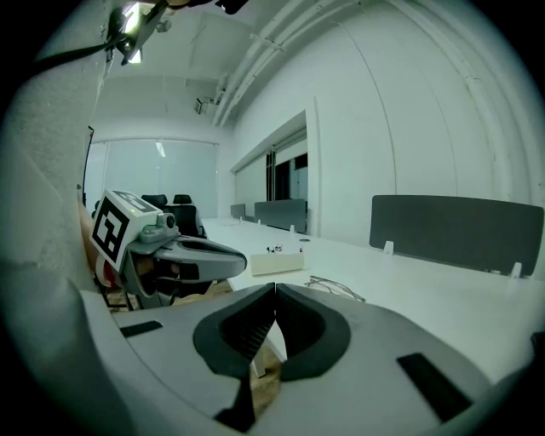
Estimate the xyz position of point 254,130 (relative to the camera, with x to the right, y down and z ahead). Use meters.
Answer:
(-0.314, -1.327, 1.691)

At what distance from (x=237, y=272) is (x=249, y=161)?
7.448 ft

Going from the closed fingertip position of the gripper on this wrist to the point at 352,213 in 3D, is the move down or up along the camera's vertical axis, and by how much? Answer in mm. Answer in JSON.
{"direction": "up", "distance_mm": 90}

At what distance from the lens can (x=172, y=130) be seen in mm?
1881

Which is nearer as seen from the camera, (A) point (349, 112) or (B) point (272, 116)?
(A) point (349, 112)

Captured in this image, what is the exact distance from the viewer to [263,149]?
5.462 ft

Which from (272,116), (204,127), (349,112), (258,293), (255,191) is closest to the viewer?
(258,293)

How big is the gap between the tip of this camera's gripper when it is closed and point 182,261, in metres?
0.088

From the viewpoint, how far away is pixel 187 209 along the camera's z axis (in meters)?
2.125

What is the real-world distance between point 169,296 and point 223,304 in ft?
0.399

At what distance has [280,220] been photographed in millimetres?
1121

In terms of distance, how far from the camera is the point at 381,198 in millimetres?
468

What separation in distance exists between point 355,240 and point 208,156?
2.910m

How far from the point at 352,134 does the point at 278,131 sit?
0.871 metres

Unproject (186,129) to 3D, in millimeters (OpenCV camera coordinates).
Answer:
(-1830, -1880, 2037)

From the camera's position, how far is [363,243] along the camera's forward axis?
649 millimetres

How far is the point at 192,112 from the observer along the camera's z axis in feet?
6.663

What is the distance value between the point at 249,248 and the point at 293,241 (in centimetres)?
26.1

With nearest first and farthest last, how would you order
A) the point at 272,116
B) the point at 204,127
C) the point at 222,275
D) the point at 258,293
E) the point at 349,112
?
the point at 258,293, the point at 222,275, the point at 349,112, the point at 272,116, the point at 204,127

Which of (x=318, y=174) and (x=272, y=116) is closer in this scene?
(x=318, y=174)

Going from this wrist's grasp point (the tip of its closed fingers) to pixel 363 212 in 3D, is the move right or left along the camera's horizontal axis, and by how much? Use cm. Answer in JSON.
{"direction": "right", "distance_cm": 50.3}

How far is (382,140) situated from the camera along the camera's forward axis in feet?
1.656

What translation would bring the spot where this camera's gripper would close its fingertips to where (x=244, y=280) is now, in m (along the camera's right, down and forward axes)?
(-0.078, 0.119, 0.231)

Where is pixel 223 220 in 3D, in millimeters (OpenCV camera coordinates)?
(-806, 10, 1931)

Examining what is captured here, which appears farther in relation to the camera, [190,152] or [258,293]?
[190,152]

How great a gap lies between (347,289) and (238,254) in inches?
10.64

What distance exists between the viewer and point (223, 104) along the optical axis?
67.84 inches
